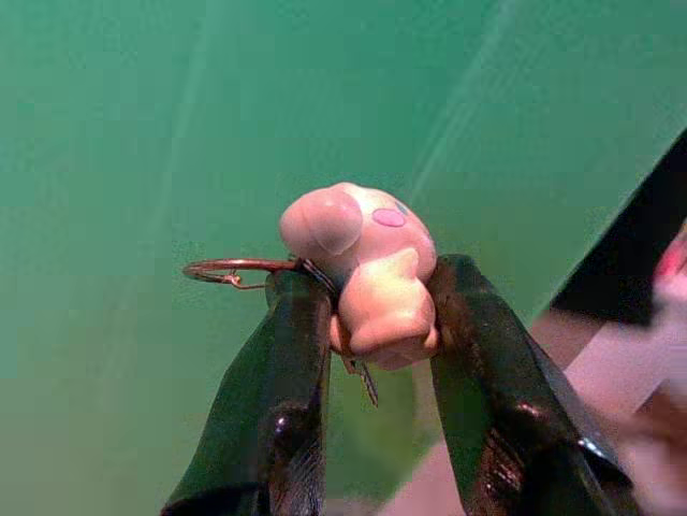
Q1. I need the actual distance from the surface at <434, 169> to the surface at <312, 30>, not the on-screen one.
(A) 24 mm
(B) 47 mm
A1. B

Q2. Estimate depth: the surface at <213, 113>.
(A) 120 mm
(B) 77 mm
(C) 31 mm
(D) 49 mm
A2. A

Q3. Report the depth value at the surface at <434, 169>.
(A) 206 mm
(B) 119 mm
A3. B

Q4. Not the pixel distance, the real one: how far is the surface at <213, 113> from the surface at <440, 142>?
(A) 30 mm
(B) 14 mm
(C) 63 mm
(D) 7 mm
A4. C

